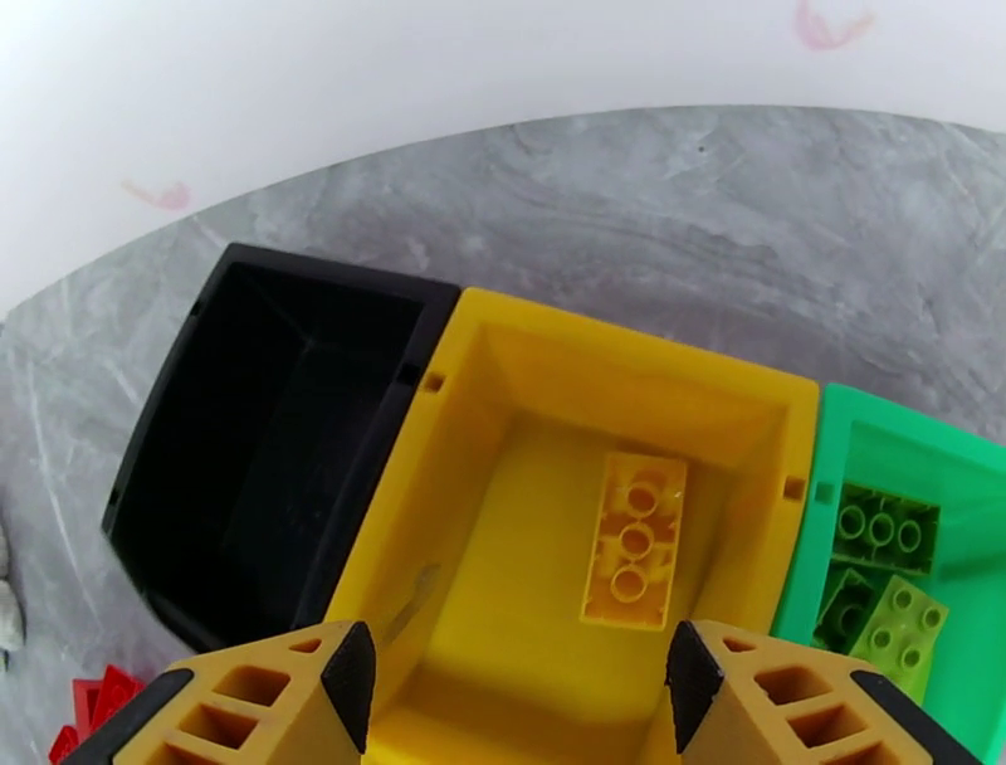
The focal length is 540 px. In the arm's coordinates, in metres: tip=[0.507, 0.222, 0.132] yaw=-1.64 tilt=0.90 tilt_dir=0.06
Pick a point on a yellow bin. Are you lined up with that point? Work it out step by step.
Yellow bin: at (629, 349)
Going straight down, the gripper lands at: (569, 626)
Error right in the image ~ 0.026 m
Error up in the image ~ 0.083 m
Image right, in the arm's axes = (cos(yaw), sin(yaw)) = (cos(-1.64), sin(-1.64)) = (-0.069, -0.998)
Image up, in the arm's axes = (-sin(yaw), cos(yaw)) = (0.998, -0.069)
Move = error right * image right + error up * image up = 0.026 * (-0.069, -0.998) + 0.083 * (0.998, -0.069) = (0.081, -0.032) m
Goal = tip + move = (0.507, 0.222) + (0.081, -0.032) = (0.588, 0.190) m
Length of the move = sqrt(0.081**2 + (-0.032)**2) = 0.087 m
Lined up (within 0.02 m)? 0.087 >= 0.02, so no
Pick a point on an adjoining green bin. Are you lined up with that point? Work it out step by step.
Adjoining green bin: at (904, 423)
Going straight down, the gripper lands at: (569, 626)
Error right in the image ~ 0.116 m
Error up in the image ~ 0.051 m
Image right, in the arm's axes = (cos(yaw), sin(yaw)) = (cos(-1.64), sin(-1.64)) = (-0.069, -0.998)
Image up, in the arm's axes = (-sin(yaw), cos(yaw)) = (0.998, -0.069)
Move = error right * image right + error up * image up = 0.116 * (-0.069, -0.998) + 0.051 * (0.998, -0.069) = (0.043, -0.119) m
Goal = tip + move = (0.507, 0.222) + (0.043, -0.119) = (0.550, 0.103) m
Length of the move = sqrt(0.043**2 + (-0.119)**2) = 0.127 m
Lined up (within 0.02 m)? 0.127 >= 0.02, so no
